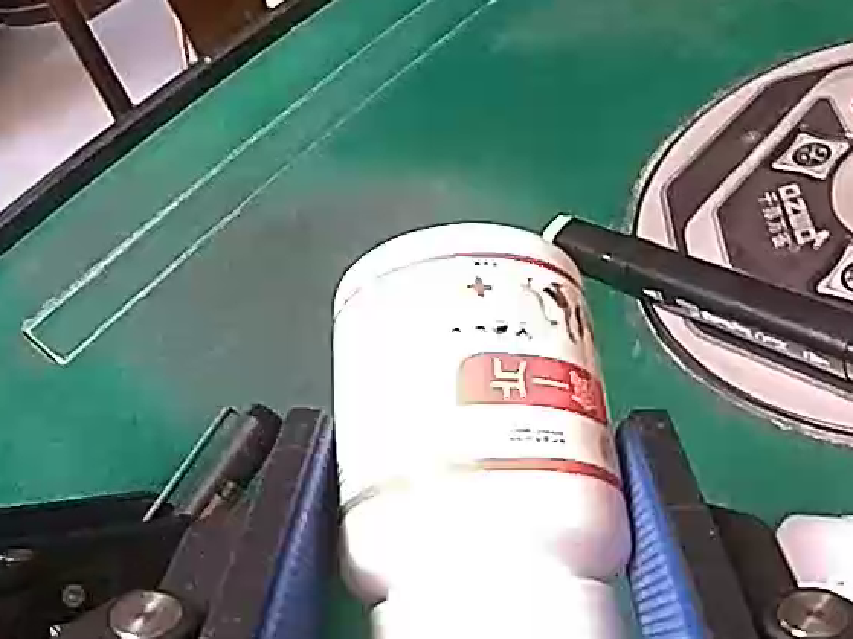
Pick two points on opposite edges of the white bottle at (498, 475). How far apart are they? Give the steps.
Physical span ≈ 3.2 cm
Endpoints: (340, 497), (615, 460)
Apparent span = √((615 - 340)² + (497 - 460)²) = 277 px
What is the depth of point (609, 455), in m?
0.105
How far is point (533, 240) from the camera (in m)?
0.121
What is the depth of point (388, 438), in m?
0.103
